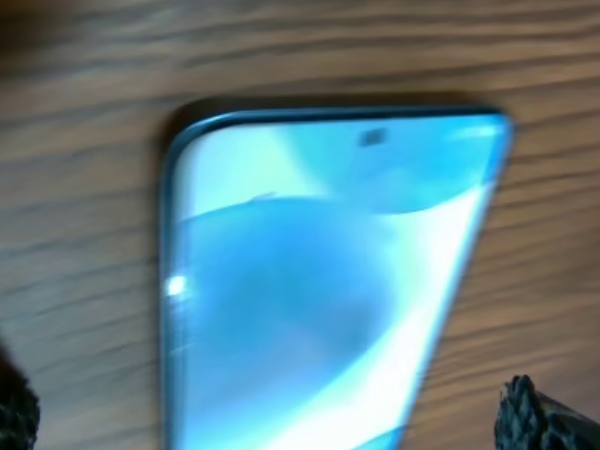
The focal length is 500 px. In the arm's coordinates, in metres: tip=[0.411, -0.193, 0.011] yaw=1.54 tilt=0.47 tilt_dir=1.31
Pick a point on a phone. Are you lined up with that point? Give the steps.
Phone: pixel (324, 203)
Where the gripper would land: (233, 356)
Error right in the picture ≈ 0.019 m
Error up in the picture ≈ 0.035 m
Picture right, in the arm's axes = (cos(yaw), sin(yaw)) = (cos(1.54), sin(1.54)) = (0.031, 1.000)
Picture up, in the arm's axes = (-sin(yaw), cos(yaw)) = (-1.000, 0.031)
Move = error right × picture right + error up × picture up = 0.019 × (0.031, 1.000) + 0.035 × (-1.000, 0.031) = (-0.034, 0.020) m
New position = tip + move = (0.411, -0.193) + (-0.034, 0.020) = (0.377, -0.173) m
Length of the move = √((-0.034)² + 0.020²) = 0.039 m
Lined up (within 0.02 m)? 0.039 ≥ 0.02, so no
